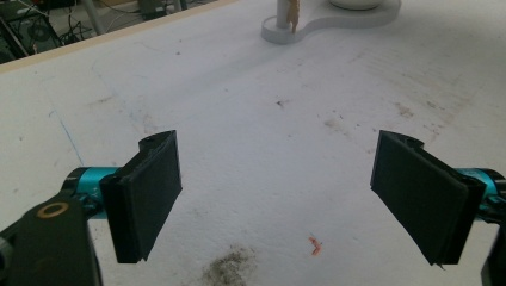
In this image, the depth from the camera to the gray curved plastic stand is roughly 36.6 centimetres.
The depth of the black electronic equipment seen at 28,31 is 119.6 centimetres.
